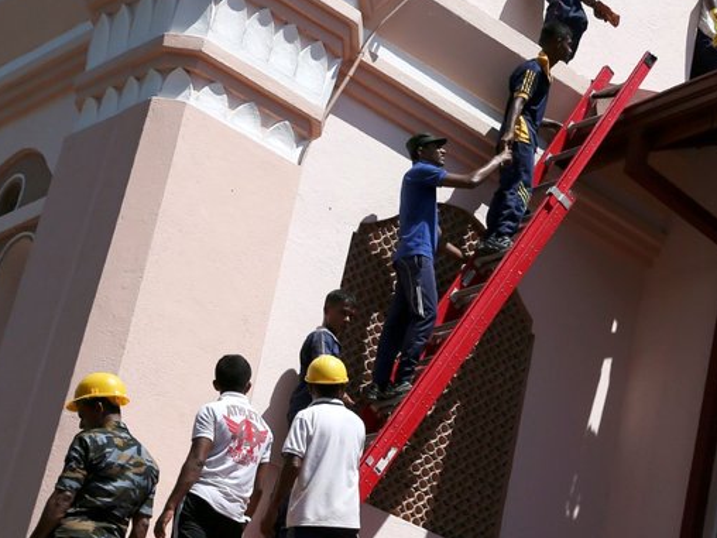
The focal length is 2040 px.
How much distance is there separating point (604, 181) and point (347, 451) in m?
4.43

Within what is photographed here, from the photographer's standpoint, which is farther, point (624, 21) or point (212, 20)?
point (624, 21)

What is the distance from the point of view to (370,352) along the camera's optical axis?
467 inches

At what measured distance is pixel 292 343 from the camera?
11.4 meters

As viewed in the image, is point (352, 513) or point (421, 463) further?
point (421, 463)

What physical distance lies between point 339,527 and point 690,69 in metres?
6.40

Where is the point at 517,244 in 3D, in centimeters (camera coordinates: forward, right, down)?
(1164, 91, -14)

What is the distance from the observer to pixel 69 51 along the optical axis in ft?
41.5

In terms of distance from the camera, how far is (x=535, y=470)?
12504mm

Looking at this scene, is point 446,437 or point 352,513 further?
point 446,437

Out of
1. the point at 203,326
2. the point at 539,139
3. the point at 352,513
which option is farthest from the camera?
the point at 539,139

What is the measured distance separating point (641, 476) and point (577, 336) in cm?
97

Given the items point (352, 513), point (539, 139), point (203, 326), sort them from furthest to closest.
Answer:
point (539, 139), point (203, 326), point (352, 513)

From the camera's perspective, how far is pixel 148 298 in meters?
10.7

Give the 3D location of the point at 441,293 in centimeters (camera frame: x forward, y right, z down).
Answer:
(1224, 50, 14)

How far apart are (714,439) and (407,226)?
2453 mm

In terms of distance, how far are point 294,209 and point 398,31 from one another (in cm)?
146

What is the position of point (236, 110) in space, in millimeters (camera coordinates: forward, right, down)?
(11335, -677, -878)

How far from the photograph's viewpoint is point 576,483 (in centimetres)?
1274

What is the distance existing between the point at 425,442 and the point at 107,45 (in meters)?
2.96

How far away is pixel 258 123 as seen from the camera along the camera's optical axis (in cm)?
1139

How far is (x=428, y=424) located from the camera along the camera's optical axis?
12072 mm

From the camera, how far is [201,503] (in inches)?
359
